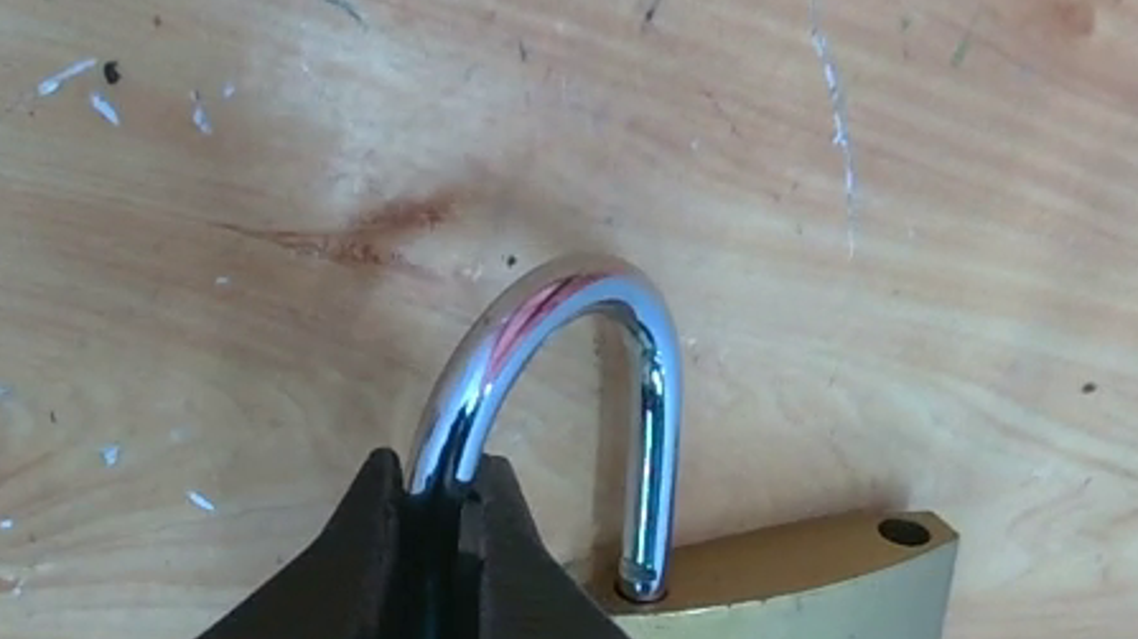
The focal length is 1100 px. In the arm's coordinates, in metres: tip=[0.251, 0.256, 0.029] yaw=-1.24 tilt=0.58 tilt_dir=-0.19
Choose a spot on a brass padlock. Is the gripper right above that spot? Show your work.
Brass padlock: pixel (785, 602)
Spot straight below the gripper: (426, 447)
Offset right in the picture ≈ 0.056 m
Offset up in the picture ≈ -0.031 m
Picture right, in the arm's axes = (cos(yaw), sin(yaw)) = (cos(-1.24), sin(-1.24)) = (0.325, -0.946)
Picture up, in the arm's axes = (-sin(yaw), cos(yaw)) = (0.946, 0.325)
Move = offset right × picture right + offset up × picture up = 0.056 × (0.325, -0.946) + (-0.031) × (0.946, 0.325) = (-0.011, -0.063) m
Goal = tip + move = (0.251, 0.256) + (-0.011, -0.063) = (0.240, 0.193) m
Distance to move = √((-0.011)² + (-0.063)²) = 0.064 m
Lined up (within 0.02 m)? 0.064 ≥ 0.02, so no
